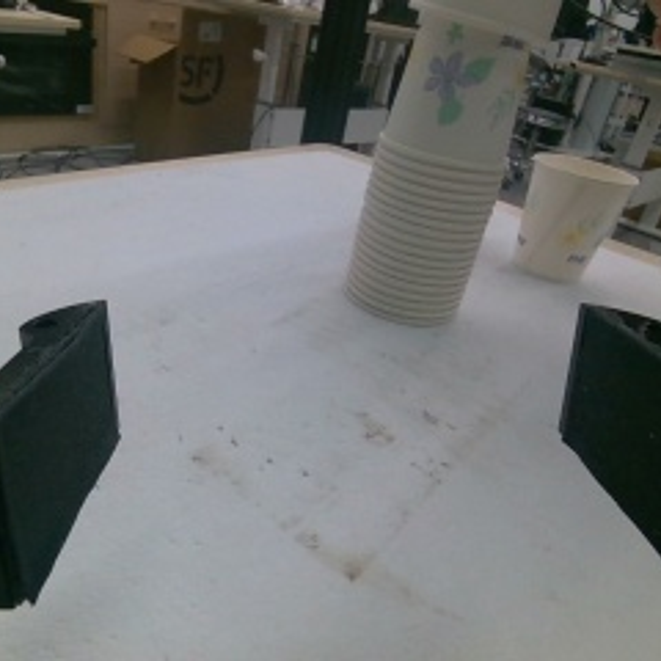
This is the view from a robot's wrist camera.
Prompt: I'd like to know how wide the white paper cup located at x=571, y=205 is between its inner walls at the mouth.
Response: 0.064 meters

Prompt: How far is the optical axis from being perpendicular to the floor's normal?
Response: 28°

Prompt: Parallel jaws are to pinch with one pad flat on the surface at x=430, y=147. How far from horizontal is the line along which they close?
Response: 9°

